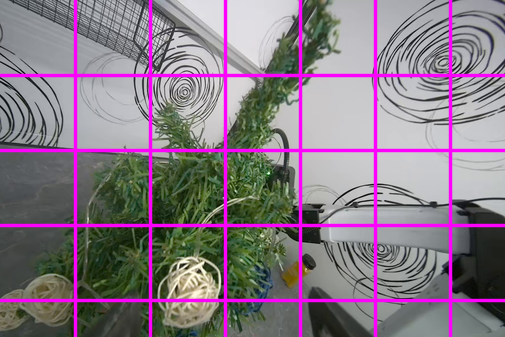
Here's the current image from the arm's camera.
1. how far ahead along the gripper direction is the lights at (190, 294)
0.7 cm
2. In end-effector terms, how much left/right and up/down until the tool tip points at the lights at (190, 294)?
Left by 1.8 cm; down by 1.1 cm
